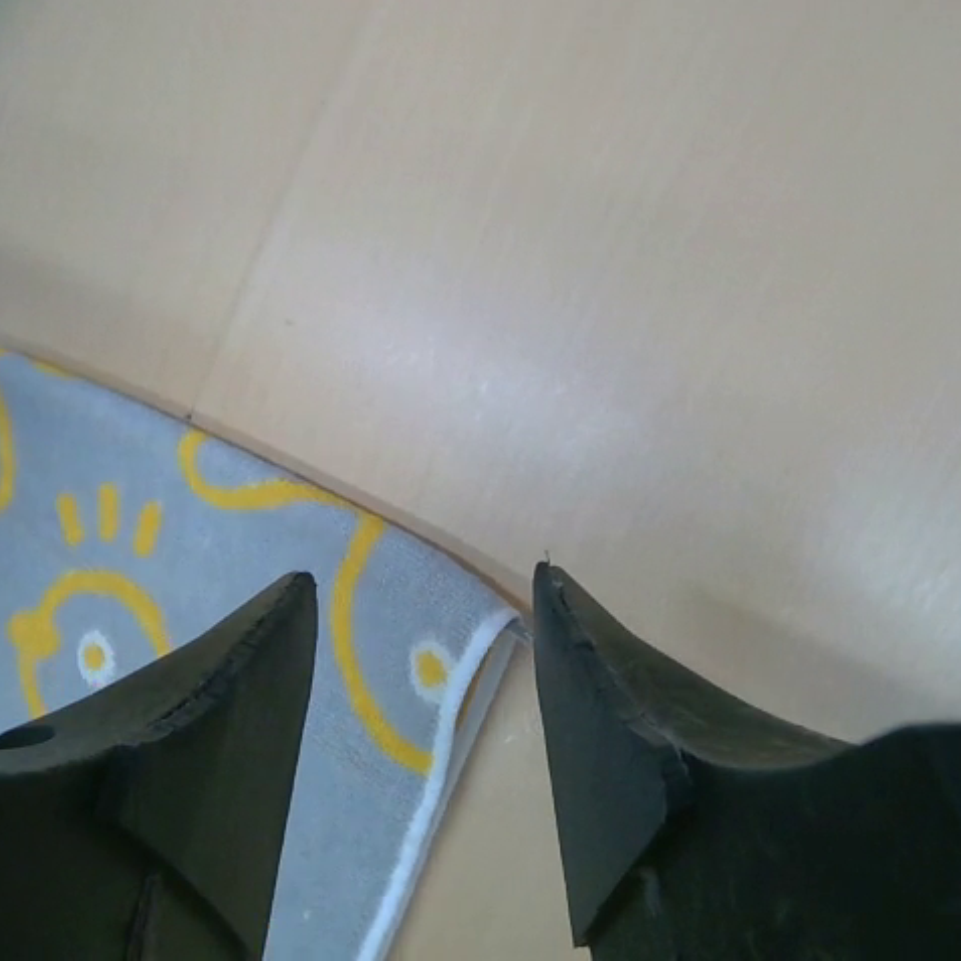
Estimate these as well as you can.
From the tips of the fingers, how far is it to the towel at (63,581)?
202 millimetres
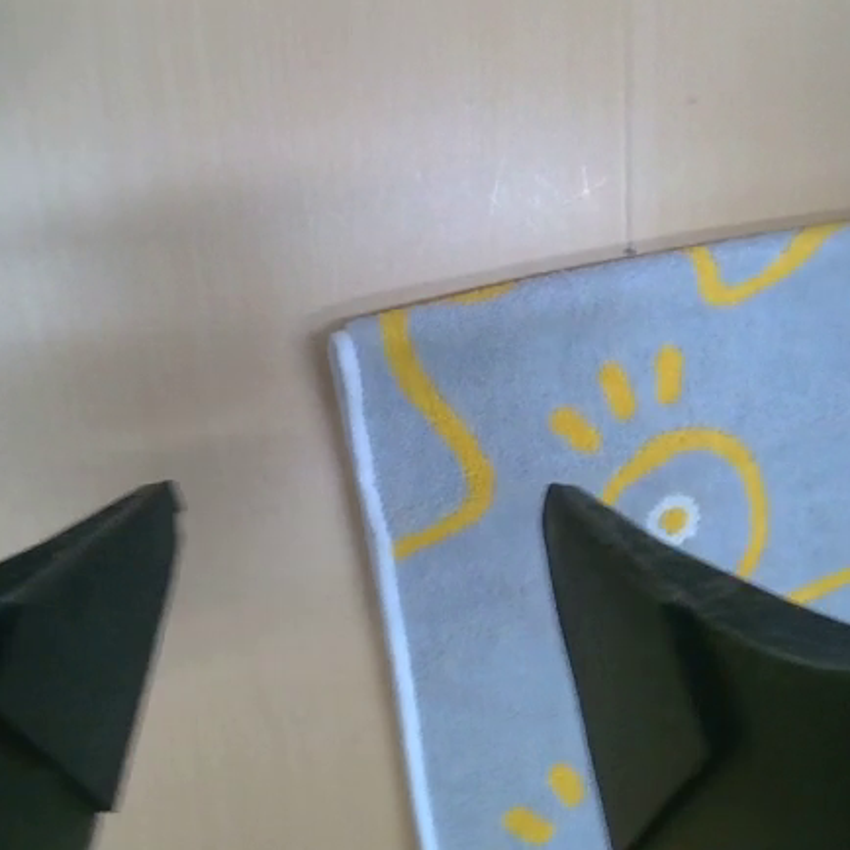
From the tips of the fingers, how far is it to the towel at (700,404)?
162 millimetres
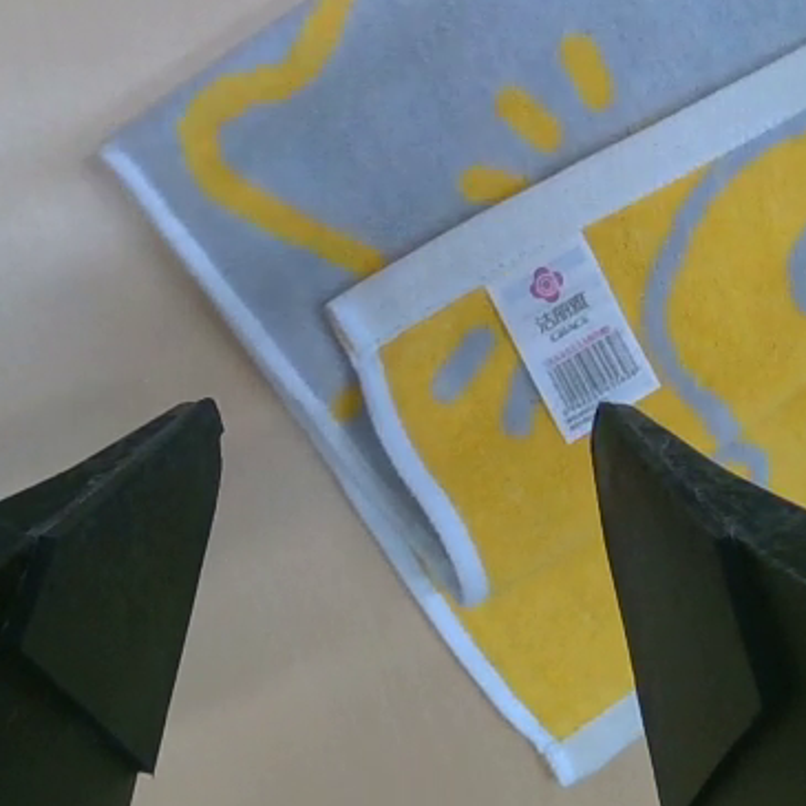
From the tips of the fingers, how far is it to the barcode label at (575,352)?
94 millimetres
